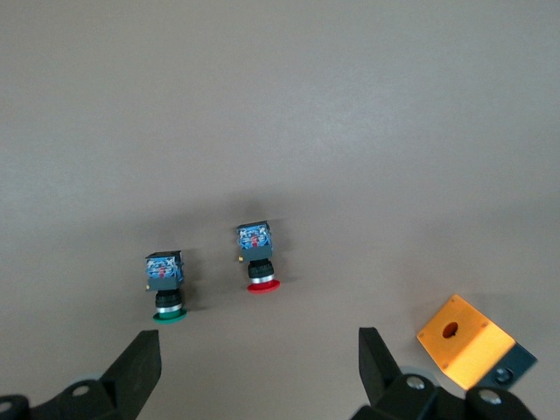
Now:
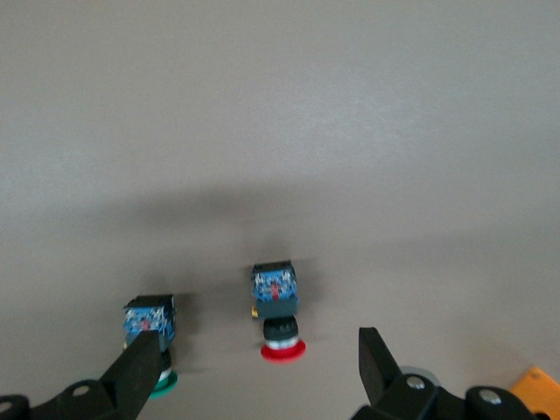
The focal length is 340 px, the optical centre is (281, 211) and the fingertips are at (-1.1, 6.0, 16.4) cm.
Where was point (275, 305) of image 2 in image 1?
[255, 251]
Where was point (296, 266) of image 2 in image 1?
[270, 223]
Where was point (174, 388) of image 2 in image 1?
[185, 319]
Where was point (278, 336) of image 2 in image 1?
[259, 274]
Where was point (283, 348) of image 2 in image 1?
[263, 283]
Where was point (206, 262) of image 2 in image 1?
[204, 224]
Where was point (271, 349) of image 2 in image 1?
[254, 283]
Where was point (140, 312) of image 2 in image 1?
[157, 261]
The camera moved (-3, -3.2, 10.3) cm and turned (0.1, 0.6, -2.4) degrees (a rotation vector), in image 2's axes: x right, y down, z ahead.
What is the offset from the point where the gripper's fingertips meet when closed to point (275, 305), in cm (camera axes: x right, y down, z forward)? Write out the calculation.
Match in image 1: (255, 251)
Lens distortion: small
Corrected for the turn = (255, 251) rotated by (-0.1, -0.6, 2.4) degrees = (250, 250)
Disparity in y = 250 − 305 = -55 px
Pixels from centre = 250 − 211 = 39 px
Depth = (focal length × move down − pixels from centre × move ahead) ÷ disparity = (340 × (-3.2) − 39 × 10.3) ÷ (-55) = (-1088 − 401.7) ÷ (-55) = -1489.7 ÷ (-55) = 27.1 cm
Right of the camera = (x − centre x) × depth ÷ focal length = (275 − 281) × 27.1 ÷ 340 = -0.5 cm
Down from the camera = (y − centre y) × depth ÷ focal length = (305 − 211) × 27.1 ÷ 340 = 7.5 cm
From the fingertips = (right, down, depth) − fingertips = (-0.5, 7.5, 27.1) − (-1.1, 6.0, 16.4) = (0.6, 1.5, 10.7) cm
Between the fingers? no
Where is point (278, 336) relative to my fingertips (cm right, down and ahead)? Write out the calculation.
Match in image 1: (259, 274)
Lens distortion: small
Corrected for the turn = (259, 274) rotated by (-0.1, -0.6, 2.4) degrees = (253, 274)
Disparity in y = 274 − 336 = -62 px
Pixels from centre = 274 − 211 = 63 px
Depth = (focal length × move down − pixels from centre × move ahead) ÷ disparity = (340 × (-3.2) − 63 × 10.3) ÷ (-62) = (-1088 − 648.9) ÷ (-62) = -1736.9 ÷ (-62) = 28.0 cm
Right of the camera = (x − centre x) × depth ÷ focal length = (278 − 281) × 28.0 ÷ 340 = -0.2 cm
Down from the camera = (y − centre y) × depth ÷ focal length = (336 − 211) × 28.0 ÷ 340 = 10.3 cm
From the fingertips = (right, down, depth) − fingertips = (-0.2, 10.3, 28.0) − (-1.1, 6.0, 16.4) = (0.9, 4.3, 11.6) cm
Between the fingers? no
